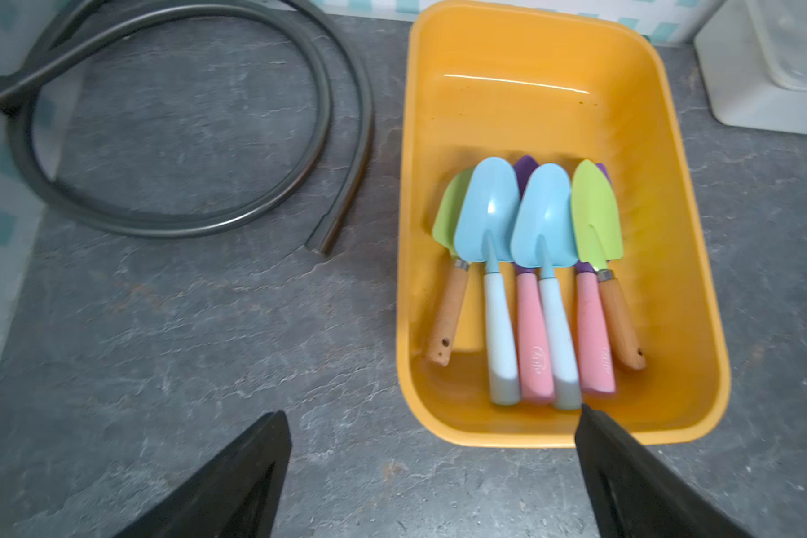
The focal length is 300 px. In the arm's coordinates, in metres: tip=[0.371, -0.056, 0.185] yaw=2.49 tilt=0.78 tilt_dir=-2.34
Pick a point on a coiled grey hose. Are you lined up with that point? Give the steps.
Coiled grey hose: at (324, 110)
Where the gripper would land if lowered vertically: (409, 396)
Gap right in the picture ≈ -0.085 m
Gap up in the picture ≈ 0.246 m
Picture right, in the arm's axes = (cos(yaw), sin(yaw)) = (cos(2.49), sin(2.49)) = (-0.795, 0.606)
Picture up, in the arm's axes = (-sin(yaw), cos(yaw)) = (-0.606, -0.795)
Move = gap right × picture right + gap up × picture up = -0.085 × (-0.795, 0.606) + 0.246 × (-0.606, -0.795) = (-0.082, -0.247) m
Target = tip + move = (0.371, -0.056) + (-0.082, -0.247) = (0.289, -0.303) m
Length of the move = √((-0.082)² + (-0.247)²) = 0.260 m
Lined up (within 0.02 m)? 0.260 ≥ 0.02, so no
